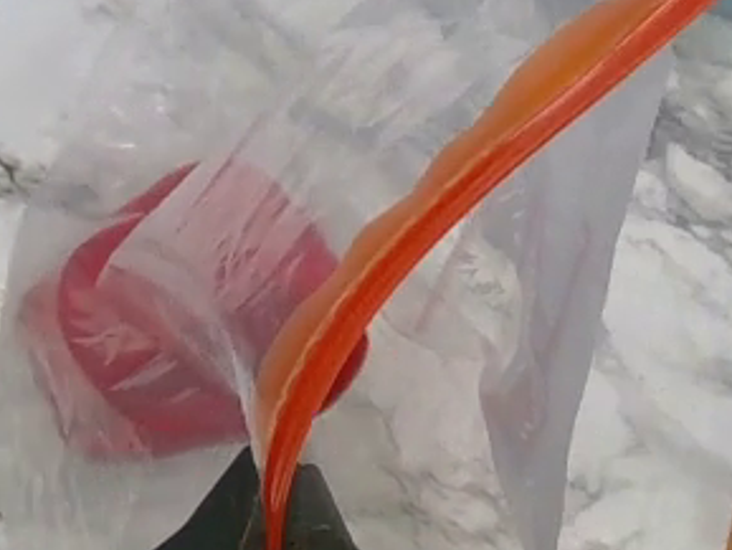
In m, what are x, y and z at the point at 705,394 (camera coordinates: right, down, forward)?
(0.144, 0.051, 0.425)

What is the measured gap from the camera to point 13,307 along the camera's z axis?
0.344m

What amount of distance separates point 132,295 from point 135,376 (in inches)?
1.08

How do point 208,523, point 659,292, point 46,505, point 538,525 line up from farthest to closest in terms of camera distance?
point 659,292 → point 538,525 → point 46,505 → point 208,523

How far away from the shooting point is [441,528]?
37.8 centimetres

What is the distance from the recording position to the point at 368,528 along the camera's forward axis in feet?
1.211

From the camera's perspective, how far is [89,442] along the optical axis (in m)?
0.339

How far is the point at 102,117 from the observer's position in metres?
0.366

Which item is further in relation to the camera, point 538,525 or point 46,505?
point 538,525

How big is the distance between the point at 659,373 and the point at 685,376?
0.041 ft

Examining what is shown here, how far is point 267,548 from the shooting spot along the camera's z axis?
0.336 feet

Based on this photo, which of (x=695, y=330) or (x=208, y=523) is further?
(x=695, y=330)

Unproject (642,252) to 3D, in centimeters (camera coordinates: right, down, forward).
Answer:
(11.6, -0.9, 42.7)

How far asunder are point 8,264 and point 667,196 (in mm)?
272

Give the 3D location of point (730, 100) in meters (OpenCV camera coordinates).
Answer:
(0.162, -0.077, 0.455)

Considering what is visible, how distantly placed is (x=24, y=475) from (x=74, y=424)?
0.082 feet

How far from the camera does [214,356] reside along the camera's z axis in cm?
32.3

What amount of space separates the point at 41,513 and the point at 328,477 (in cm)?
10.4

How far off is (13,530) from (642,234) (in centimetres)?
27.8

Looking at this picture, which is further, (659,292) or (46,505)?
(659,292)

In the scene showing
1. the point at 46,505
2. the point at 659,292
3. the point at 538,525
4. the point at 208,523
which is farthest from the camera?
the point at 659,292

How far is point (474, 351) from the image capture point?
1.302 ft

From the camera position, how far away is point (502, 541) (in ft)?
1.263
